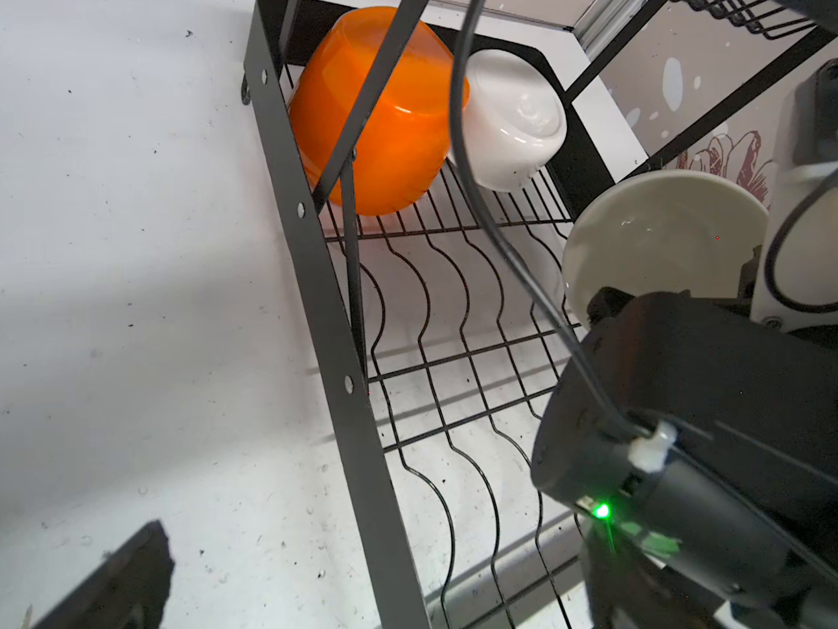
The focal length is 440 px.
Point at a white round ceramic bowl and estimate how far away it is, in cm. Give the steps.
Pixel: (514, 119)
Endpoints: (515, 56), (515, 189)
Apparent size = 189 − 56 = 133 px
Real size ≈ 10.6 cm
Distance = focal length × real size / apparent size = 440 × 10.6 / 133 = 35.1 cm
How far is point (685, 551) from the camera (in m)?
0.114
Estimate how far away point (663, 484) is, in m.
0.110
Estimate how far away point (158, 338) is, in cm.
24.2
